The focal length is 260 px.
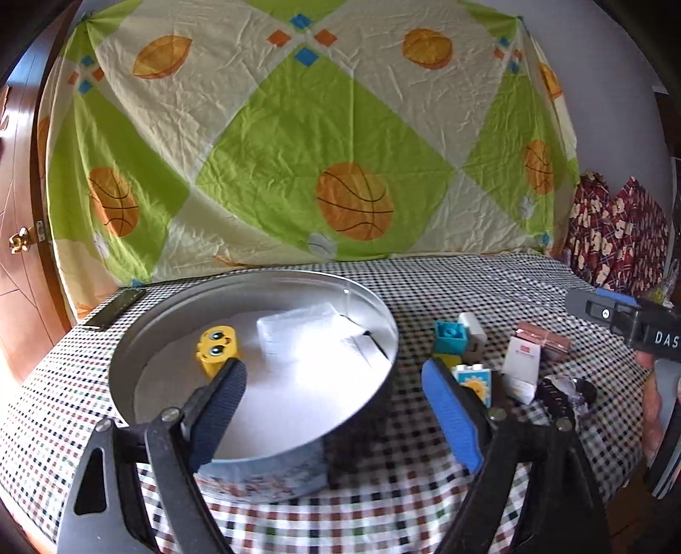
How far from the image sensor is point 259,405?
209mm

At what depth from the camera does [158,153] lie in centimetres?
37.8

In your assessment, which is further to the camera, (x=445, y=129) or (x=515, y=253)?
(x=515, y=253)

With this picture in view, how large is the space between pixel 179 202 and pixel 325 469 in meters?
0.515

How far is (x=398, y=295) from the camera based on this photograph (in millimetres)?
414

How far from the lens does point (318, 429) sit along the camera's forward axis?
18.6 centimetres

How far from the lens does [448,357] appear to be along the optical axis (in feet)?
0.755

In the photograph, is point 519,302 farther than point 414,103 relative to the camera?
No

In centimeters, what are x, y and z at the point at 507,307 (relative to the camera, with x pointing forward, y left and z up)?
(35.6, -28.7, -2.6)

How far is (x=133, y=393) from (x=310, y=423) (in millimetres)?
174

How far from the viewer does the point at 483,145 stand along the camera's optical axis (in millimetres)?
465

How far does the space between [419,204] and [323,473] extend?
1.689 ft

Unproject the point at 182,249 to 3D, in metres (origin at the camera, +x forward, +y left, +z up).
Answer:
(0.473, 0.313, 0.088)

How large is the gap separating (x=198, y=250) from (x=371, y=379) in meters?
0.436

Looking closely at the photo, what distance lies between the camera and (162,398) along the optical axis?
200 mm

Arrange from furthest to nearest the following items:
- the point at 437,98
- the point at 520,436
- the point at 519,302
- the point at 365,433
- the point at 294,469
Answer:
1. the point at 437,98
2. the point at 519,302
3. the point at 365,433
4. the point at 294,469
5. the point at 520,436

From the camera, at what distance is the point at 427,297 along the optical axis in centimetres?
40.4

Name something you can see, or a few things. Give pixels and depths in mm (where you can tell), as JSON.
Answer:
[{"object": "white box", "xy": [522, 362], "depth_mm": 204}, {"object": "sun brick", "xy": [472, 383]}, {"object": "yellow face brick", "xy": [216, 349], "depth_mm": 230}, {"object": "basketball-print sheet", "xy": [340, 148], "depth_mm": 435}, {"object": "round metal tin", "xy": [375, 323], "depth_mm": 273}, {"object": "wooden door", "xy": [21, 255]}]
